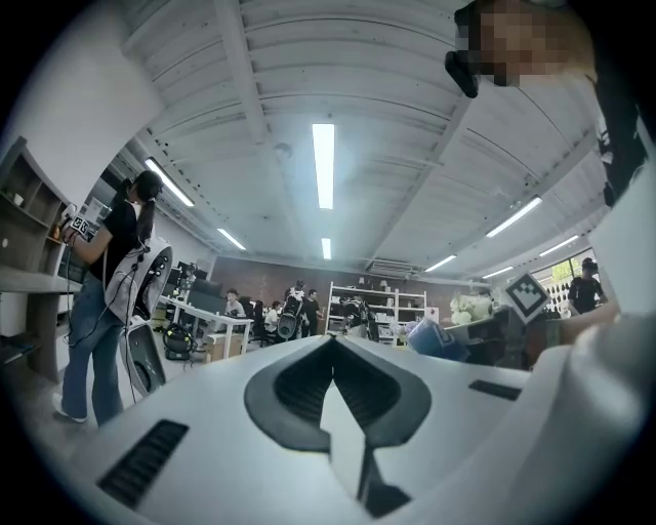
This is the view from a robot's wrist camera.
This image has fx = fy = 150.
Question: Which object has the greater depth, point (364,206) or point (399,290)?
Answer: point (399,290)

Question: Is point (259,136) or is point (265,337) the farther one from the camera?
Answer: point (265,337)

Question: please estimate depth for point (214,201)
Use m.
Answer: 2.70

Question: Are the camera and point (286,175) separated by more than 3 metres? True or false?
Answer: false

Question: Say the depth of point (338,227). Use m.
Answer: 3.30

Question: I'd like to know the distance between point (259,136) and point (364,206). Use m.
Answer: 1.89

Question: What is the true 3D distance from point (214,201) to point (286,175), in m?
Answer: 1.87

